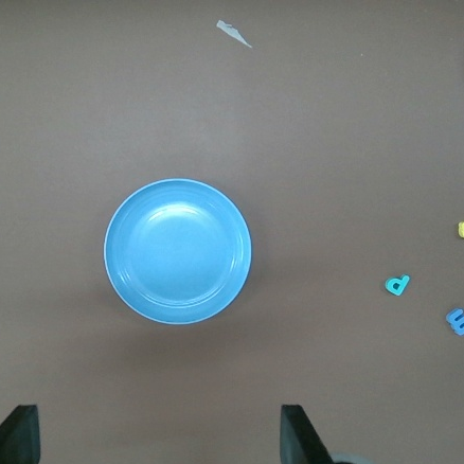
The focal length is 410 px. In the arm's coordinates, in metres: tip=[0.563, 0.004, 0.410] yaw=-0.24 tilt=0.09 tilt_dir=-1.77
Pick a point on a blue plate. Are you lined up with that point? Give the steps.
Blue plate: at (177, 249)
Where the gripper would land: (177, 251)
Offset right in the image: about 0.000 m
Offset up in the image: about 0.002 m
Image right, in the arm's axes = (cos(yaw), sin(yaw)) = (cos(-0.24), sin(-0.24)) = (0.971, -0.238)
Image up, in the arm's axes = (-sin(yaw), cos(yaw)) = (0.238, 0.971)
Move = offset right * image right + offset up * image up = 0.000 * (0.971, -0.238) + 0.002 * (0.238, 0.971) = (0.000, 0.002) m
New position = tip + move = (0.563, 0.004) + (0.000, 0.002) = (0.563, 0.006) m
Distance to move = sqrt(0.000^2 + 0.002^2) = 0.002 m
Lined up (within 0.02 m)? 0.002 < 0.02, so yes
